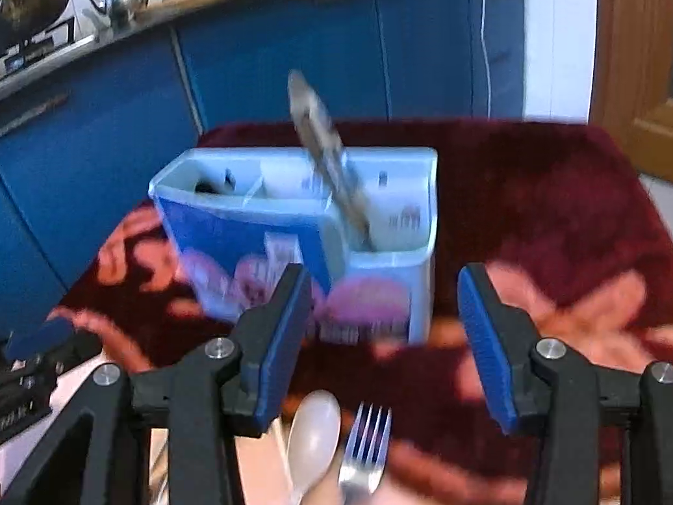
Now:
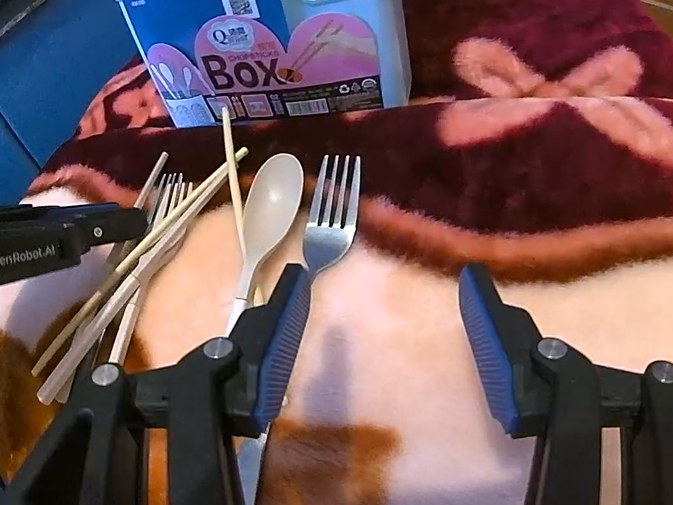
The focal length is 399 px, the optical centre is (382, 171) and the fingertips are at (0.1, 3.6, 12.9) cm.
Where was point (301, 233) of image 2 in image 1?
[338, 466]
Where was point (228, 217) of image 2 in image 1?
[272, 443]
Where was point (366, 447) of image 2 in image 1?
out of view
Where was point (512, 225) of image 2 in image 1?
[513, 472]
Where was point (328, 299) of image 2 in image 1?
out of view
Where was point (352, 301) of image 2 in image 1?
out of view
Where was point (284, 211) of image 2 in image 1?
[324, 451]
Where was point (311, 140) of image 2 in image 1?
[344, 372]
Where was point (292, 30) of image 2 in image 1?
[333, 283]
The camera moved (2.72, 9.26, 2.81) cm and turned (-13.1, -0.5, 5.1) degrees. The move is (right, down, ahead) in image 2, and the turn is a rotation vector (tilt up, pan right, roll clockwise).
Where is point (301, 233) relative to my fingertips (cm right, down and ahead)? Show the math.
Match in image 1: (338, 466)
Lens distortion: too large to triangulate
Depth by eye ~ 18.2 cm
Right of the camera = (x - centre x) * depth / focal length = (301 - 382) * 18.2 / 399 = -3.7 cm
Down from the camera = (y - centre y) * depth / focal length = (233 - 171) * 18.2 / 399 = 2.8 cm
From the fingertips = (right, down, depth) - fingertips = (-3.7, 2.8, 18.2) - (0.1, 3.6, 12.9) = (-3.8, -0.8, 5.3) cm
Between the fingers? no
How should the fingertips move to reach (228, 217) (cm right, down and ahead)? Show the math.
Match in image 1: (272, 443)
Lens distortion: too large to triangulate
Depth by eye ~ 19.8 cm
Right of the camera ~ -8.1 cm
Down from the camera ~ 2.4 cm
From the fingertips = (right, down, depth) - fingertips = (-8.1, 2.4, 19.8) - (0.1, 3.6, 12.9) = (-8.2, -1.2, 6.9) cm
Between the fingers? no
